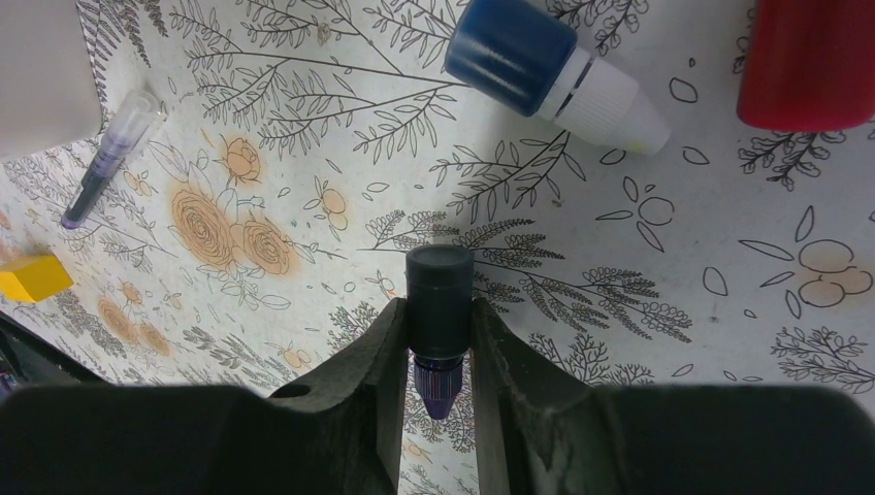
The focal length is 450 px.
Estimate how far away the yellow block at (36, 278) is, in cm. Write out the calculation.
Actual size ~ 3.1 cm
Endpoints: (36, 256), (36, 301)
Size in pixels = 301 - 256 = 45 px
Distance = focal length * actual size / size in pixels = 450 * 3.1 / 45 = 31.0 cm
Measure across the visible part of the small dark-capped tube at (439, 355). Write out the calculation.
Actual size ~ 5.9 cm
Endpoints: (439, 244), (439, 419)
Size in pixels = 419 - 244 = 175 px
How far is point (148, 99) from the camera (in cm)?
17.8
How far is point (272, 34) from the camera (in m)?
0.139
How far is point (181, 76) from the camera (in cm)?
16.8
